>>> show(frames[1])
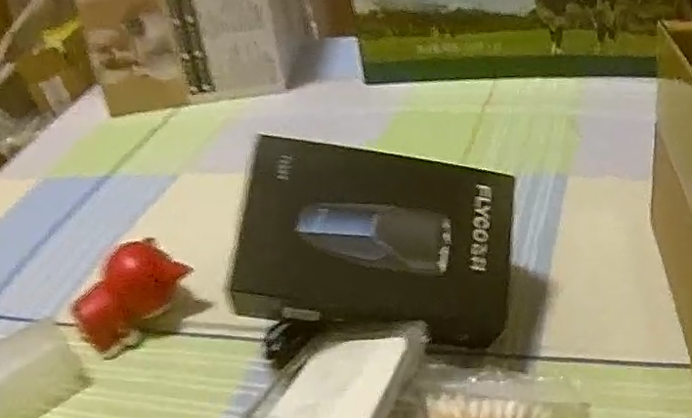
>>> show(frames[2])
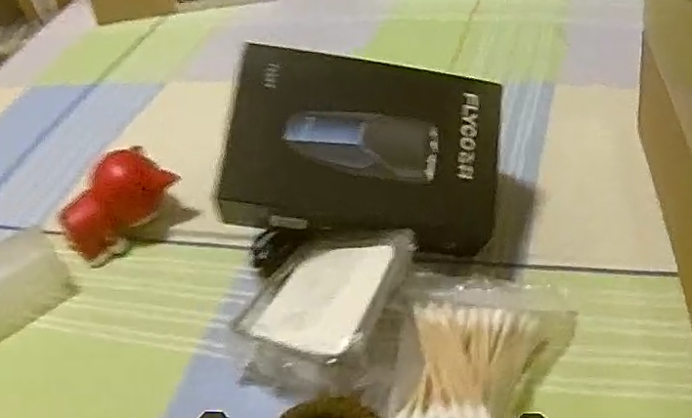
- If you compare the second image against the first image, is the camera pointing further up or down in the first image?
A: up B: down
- A
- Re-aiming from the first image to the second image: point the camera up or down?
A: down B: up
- A
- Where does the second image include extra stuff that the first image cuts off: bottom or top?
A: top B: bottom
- B
